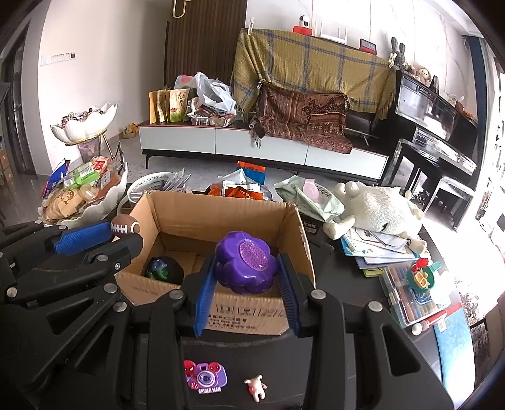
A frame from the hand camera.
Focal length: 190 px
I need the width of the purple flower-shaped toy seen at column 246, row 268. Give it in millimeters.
about 33 mm
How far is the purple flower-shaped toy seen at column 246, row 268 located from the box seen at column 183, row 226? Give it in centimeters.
about 22 cm
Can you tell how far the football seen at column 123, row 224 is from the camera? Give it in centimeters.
about 13 cm
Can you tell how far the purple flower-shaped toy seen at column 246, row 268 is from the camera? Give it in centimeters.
about 9 cm
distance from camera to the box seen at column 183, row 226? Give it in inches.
about 12 in
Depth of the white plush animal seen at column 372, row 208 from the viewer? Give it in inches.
about 15 in
